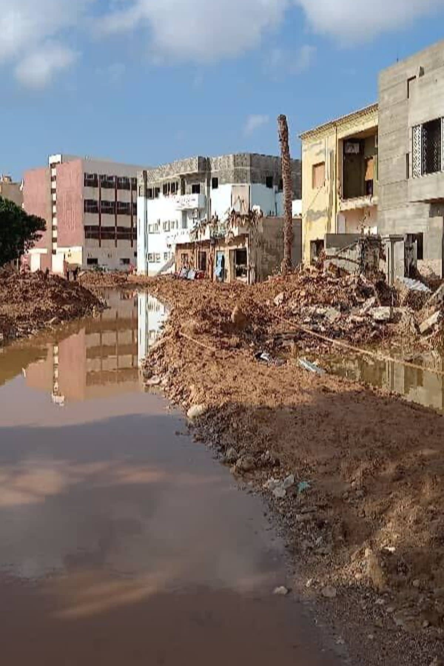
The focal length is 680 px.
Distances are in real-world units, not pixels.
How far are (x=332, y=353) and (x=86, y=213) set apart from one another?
218ft

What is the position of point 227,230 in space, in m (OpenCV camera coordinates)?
(0.35, -6.69, 44.72)

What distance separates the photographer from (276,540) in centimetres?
571

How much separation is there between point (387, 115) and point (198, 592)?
26.5m

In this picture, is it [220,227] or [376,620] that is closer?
[376,620]

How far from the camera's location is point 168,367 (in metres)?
14.1

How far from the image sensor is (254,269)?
141 ft

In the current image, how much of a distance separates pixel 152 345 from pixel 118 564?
520 inches

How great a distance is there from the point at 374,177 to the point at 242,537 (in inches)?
1242

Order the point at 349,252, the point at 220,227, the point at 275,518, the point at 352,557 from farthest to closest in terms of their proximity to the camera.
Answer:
the point at 220,227, the point at 349,252, the point at 275,518, the point at 352,557

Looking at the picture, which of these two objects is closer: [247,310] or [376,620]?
[376,620]

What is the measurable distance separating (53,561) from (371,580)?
2.47 m

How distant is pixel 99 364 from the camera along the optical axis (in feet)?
54.5

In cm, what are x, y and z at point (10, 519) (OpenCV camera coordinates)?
(-195, 172, 632)

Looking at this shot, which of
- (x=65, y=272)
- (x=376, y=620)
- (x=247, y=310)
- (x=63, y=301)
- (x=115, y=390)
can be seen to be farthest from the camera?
(x=65, y=272)

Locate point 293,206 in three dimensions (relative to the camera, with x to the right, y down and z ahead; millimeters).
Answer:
(5243, -9329, 50344)

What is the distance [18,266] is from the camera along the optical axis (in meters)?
64.2

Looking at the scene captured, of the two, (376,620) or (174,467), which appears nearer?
(376,620)

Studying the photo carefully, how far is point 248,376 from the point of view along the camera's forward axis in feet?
39.4

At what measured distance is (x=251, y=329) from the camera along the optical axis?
1986cm

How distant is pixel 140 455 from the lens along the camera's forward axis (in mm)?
8445

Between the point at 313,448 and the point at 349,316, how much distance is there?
43.2 ft

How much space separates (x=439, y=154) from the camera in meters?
23.4
